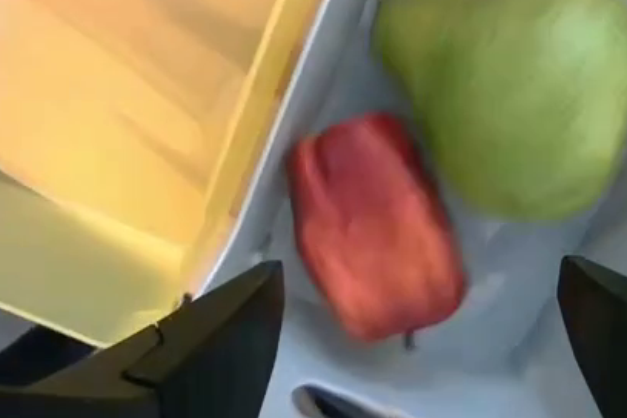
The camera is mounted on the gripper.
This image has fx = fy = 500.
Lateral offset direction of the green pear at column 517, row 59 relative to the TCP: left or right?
right
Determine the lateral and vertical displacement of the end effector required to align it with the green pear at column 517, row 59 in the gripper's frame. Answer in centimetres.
right 2.6cm, up 4.4cm
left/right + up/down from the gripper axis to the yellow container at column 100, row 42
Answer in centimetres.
left 12.4cm, up 4.5cm
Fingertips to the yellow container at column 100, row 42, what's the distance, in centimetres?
17.4cm
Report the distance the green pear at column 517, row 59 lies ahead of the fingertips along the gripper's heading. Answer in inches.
1.9in
